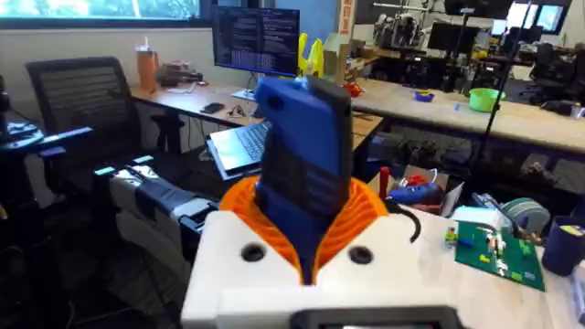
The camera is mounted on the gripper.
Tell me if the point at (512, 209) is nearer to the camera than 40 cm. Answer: no
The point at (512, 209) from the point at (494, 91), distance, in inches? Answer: 65
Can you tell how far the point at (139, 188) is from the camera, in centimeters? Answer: 48
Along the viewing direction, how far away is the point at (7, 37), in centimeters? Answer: 154
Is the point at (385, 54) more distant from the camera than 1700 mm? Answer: yes
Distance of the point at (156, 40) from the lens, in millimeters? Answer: 2261
